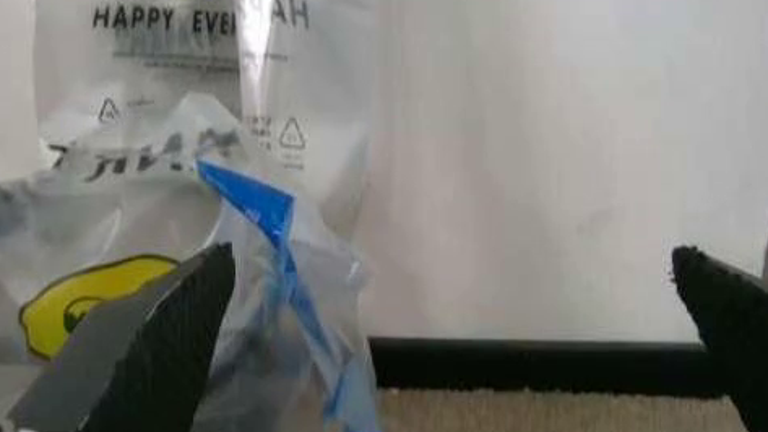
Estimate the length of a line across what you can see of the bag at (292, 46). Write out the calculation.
Real size ~ 10.3 cm
Edge pixels: (239, 46), (379, 46)
Size in pixels = 379 - 239 = 140 px
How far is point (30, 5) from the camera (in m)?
0.512
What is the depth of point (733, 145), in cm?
49.3
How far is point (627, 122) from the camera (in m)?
0.495
